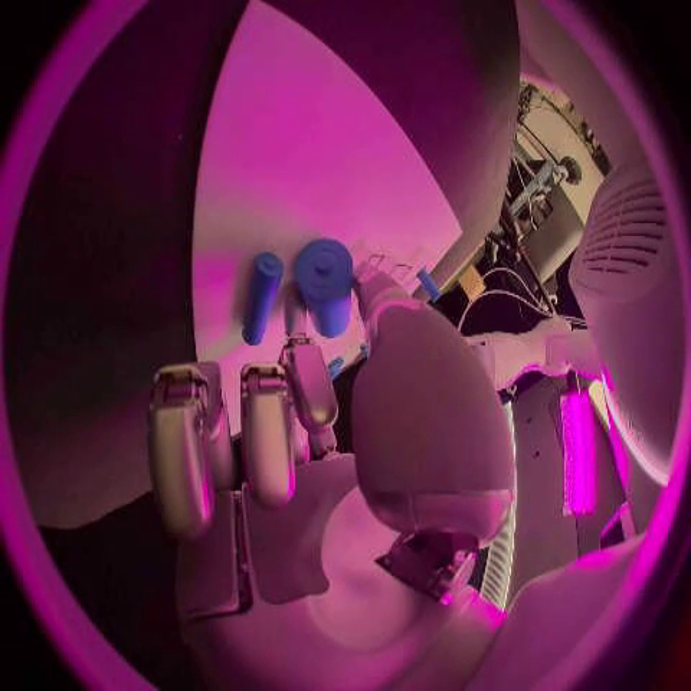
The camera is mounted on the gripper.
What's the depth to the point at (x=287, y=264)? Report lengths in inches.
The depth is 4 inches.
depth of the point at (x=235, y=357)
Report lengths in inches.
That's 6 inches.
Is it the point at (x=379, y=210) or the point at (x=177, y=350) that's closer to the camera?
The point at (x=177, y=350) is closer to the camera.
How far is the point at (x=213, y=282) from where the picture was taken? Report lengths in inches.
Its depth is about 3 inches.
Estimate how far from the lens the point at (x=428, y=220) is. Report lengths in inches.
Approximately 7 inches.
